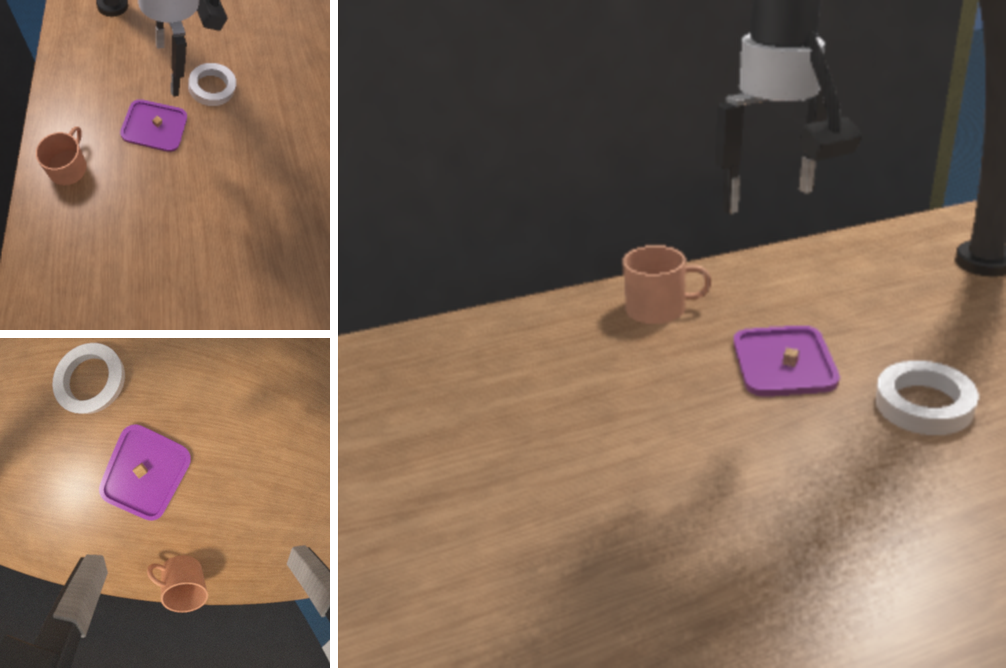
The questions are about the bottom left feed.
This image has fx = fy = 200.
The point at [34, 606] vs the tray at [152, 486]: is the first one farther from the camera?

Yes

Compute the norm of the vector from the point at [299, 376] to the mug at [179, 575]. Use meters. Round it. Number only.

0.43

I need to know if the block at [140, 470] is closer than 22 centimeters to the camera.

No

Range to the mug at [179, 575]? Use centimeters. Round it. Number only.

34

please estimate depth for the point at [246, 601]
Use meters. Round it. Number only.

0.46

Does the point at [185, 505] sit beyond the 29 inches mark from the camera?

No

